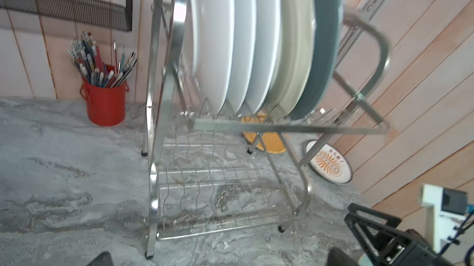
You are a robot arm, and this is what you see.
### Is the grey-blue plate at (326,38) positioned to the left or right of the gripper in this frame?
right

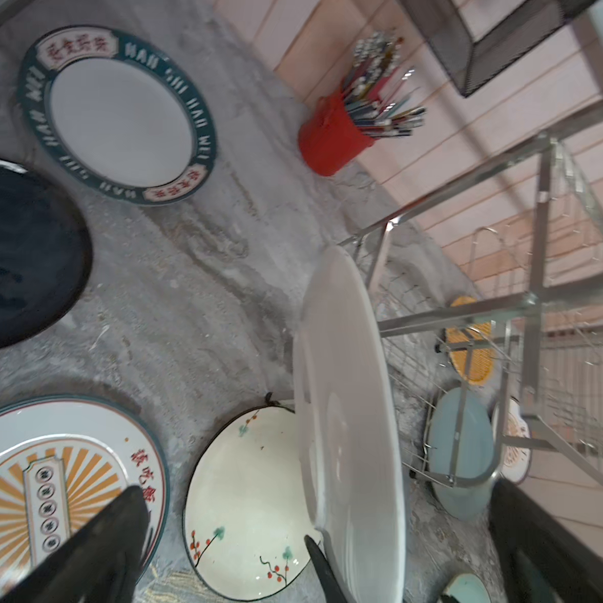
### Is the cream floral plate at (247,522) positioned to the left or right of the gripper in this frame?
left

